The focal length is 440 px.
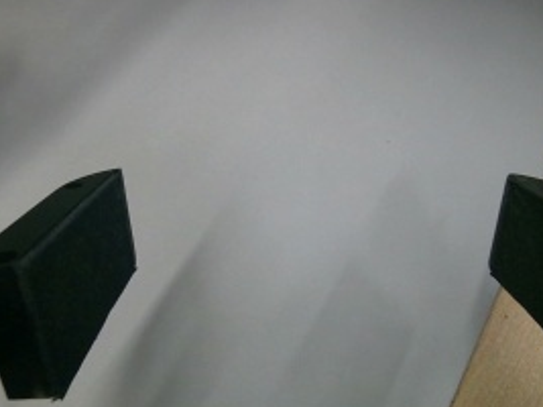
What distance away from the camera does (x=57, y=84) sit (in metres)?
0.155

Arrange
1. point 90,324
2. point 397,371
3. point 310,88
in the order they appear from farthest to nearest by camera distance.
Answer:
point 310,88 > point 397,371 > point 90,324

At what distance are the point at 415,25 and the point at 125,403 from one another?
0.163 m

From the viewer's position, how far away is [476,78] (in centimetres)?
15.9

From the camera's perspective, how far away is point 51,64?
0.522ft

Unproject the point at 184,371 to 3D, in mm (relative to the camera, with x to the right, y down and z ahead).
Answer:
(-22, 42, 112)

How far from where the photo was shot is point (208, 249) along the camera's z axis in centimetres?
12.7

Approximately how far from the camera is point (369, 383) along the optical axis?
0.110m

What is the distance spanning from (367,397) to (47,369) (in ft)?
0.245

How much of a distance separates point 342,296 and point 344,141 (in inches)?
2.05

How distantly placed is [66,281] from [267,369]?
0.059 m

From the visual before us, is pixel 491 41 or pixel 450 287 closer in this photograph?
pixel 450 287

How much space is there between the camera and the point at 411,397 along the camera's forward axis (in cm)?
10.9

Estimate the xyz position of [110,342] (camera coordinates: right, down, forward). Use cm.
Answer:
(-4.1, 3.6, 11.5)

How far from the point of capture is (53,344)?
69 mm

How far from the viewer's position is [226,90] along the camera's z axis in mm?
155

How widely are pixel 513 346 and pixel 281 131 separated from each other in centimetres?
9.7

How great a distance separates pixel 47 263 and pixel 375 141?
0.351 feet

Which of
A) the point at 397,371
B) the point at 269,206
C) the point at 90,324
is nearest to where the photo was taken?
the point at 90,324

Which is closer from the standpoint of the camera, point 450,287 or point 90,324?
point 90,324

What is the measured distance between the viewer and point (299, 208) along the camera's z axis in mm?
133

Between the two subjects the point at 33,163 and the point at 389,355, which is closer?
the point at 389,355

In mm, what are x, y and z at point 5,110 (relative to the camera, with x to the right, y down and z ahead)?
(-89, -31, 149)
